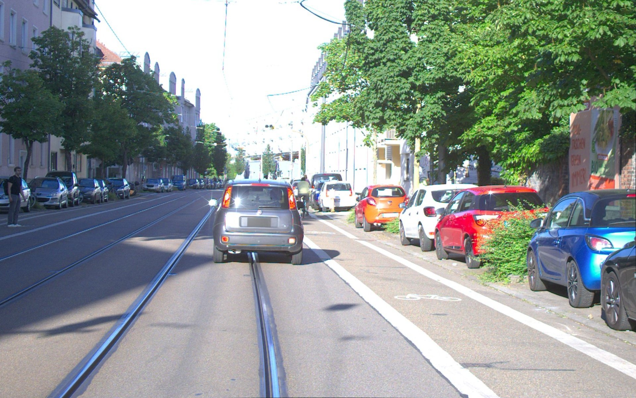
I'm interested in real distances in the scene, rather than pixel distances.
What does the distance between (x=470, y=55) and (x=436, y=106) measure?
735cm

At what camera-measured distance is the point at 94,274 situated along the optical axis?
17382 millimetres

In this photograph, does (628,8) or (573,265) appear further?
(628,8)

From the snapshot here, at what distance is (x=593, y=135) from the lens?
26.1 m

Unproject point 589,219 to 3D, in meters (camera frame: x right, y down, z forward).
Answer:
(3.50, 0.31, 14.50)

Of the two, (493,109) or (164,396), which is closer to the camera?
(164,396)

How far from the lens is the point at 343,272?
18780mm

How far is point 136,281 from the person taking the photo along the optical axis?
1630cm

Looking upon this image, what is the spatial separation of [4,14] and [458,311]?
46599 millimetres

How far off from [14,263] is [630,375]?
12520 mm

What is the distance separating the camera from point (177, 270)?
729 inches

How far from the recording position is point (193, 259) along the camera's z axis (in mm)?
20824

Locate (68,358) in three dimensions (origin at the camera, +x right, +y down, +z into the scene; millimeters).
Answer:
(-2065, 1348, 9464)

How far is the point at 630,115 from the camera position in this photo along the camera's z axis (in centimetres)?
2371

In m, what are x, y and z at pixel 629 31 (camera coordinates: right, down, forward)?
(5.44, -2.81, 19.69)

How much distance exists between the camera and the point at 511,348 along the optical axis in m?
10.7

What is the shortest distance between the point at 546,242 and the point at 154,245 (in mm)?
10804

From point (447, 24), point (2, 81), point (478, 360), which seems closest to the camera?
point (478, 360)

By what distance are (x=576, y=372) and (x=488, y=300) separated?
5.85 metres

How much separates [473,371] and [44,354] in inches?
142

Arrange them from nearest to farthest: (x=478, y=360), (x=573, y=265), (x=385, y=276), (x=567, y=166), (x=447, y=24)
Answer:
(x=478, y=360), (x=573, y=265), (x=385, y=276), (x=567, y=166), (x=447, y=24)

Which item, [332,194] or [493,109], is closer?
[493,109]

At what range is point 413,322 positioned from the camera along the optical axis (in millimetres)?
12442
